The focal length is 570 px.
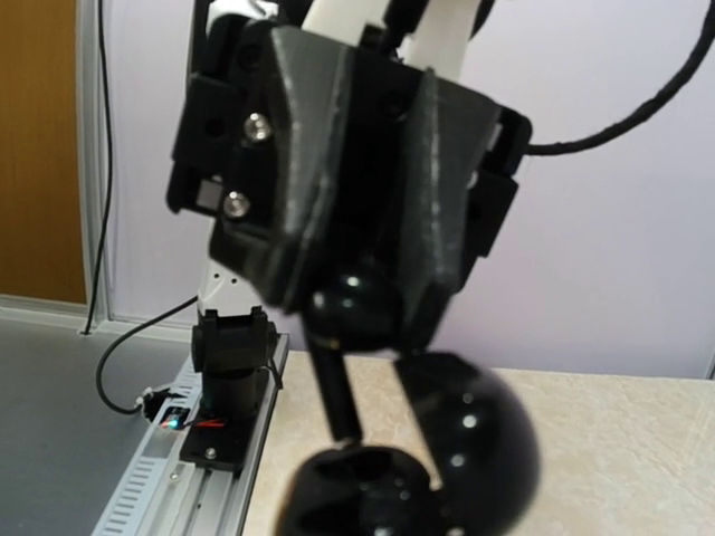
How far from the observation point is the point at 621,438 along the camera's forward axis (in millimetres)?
671

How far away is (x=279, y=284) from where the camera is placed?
0.088 meters

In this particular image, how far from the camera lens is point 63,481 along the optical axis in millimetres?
514

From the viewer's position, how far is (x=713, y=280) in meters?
0.825

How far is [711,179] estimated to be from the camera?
2.516 ft

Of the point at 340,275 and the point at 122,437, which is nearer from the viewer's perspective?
the point at 340,275

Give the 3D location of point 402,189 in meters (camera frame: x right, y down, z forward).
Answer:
(0.012, -0.019, 0.137)

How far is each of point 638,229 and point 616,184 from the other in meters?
0.082

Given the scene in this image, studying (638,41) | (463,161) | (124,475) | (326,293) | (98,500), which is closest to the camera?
(326,293)

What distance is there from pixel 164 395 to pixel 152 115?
379mm

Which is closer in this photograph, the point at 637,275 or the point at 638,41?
the point at 638,41

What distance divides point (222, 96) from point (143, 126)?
2.217 feet

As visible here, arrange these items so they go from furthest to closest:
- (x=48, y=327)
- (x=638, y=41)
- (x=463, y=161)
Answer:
1. (x=48, y=327)
2. (x=638, y=41)
3. (x=463, y=161)

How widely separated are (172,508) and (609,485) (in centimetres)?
46.7

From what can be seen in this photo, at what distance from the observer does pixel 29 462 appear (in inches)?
20.89

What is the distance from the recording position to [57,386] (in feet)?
2.173

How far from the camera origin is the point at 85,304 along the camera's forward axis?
854 millimetres

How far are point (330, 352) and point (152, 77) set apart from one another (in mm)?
744

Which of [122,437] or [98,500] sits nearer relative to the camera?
[98,500]

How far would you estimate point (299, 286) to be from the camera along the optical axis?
0.288ft

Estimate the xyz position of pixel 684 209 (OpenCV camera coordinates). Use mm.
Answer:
(501, -89, 784)

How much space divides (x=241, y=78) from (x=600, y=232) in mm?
763

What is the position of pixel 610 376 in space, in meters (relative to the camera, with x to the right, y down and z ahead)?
(0.396, 0.166, 0.820)
